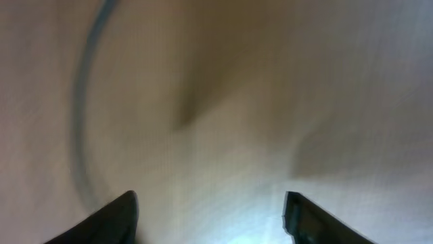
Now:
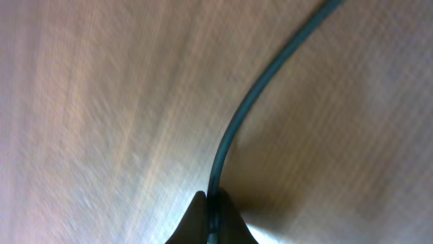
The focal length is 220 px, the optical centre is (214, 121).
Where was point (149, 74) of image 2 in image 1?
[65, 128]
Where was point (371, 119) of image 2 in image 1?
[172, 111]
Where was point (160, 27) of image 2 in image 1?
[61, 98]
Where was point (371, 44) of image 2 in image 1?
[156, 74]
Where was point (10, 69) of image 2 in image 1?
out of view
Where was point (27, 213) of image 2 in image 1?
out of view
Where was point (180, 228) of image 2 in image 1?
on the gripper
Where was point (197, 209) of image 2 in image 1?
on the gripper
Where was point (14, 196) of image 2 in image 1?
out of view
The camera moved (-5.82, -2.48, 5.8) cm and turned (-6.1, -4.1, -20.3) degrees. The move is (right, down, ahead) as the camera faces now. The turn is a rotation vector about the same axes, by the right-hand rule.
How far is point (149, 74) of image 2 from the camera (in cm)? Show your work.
Same point in image 1: (65, 128)
Lens distortion: small
Without the rotation = (65, 128) rotated by (6.1, 4.1, 20.3) degrees = (95, 57)
Shift in x = 95 - 149 = -54 px
Pixels from centre = 95 - 214 = -119 px
Depth = (focal length * move right - pixels from centre * move ahead) / shift = (220 * (-5.82) - (-119) * 5.8) / (-54) = (-1280.4 - (-690.2)) / (-54) = -590.2 / (-54) = 10.9 cm
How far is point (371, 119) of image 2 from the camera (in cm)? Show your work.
Same point in image 1: (172, 111)
Lens distortion: small
Without the rotation = (172, 111) rotated by (6.1, 4.1, 20.3) degrees = (198, 77)
Shift in x = 198 - 371 = -173 px
Pixels from centre = 198 - 214 = -16 px
Depth = (focal length * move right - pixels from centre * move ahead) / shift = (220 * (-5.82) - (-16) * 5.8) / (-173) = (-1280.4 - (-92.8)) / (-173) = -1187.6 / (-173) = 6.9 cm
